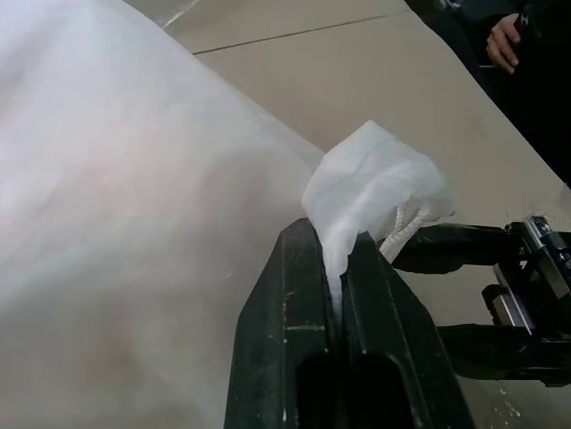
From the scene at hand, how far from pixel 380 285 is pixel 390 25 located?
0.48 m

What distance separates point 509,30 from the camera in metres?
0.83

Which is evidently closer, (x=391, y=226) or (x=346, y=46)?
(x=391, y=226)

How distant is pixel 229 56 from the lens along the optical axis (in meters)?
0.28

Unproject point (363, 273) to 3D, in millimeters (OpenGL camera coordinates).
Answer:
(13, -10, -68)

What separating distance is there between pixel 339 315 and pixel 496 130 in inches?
19.33

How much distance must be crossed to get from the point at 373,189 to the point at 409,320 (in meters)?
0.04

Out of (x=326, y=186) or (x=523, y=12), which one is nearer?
(x=326, y=186)

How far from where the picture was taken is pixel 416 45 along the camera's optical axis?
1.583 feet

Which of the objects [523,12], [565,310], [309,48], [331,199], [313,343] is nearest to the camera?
[313,343]

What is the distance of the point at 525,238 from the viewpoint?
177 mm

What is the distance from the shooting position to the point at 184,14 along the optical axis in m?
0.27

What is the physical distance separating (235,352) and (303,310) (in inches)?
0.49

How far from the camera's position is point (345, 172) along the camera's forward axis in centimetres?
9.2

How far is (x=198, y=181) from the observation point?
99mm

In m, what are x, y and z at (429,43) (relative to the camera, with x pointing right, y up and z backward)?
(0.189, 0.224, -0.510)

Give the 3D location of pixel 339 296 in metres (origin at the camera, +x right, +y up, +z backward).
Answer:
(0.009, -0.014, -0.069)

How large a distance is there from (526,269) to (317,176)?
0.454 feet

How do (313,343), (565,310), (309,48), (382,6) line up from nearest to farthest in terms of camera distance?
(313,343) → (565,310) → (309,48) → (382,6)

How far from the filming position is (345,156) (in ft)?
0.32

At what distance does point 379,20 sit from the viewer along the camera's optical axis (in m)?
0.46

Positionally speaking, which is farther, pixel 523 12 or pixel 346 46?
pixel 523 12
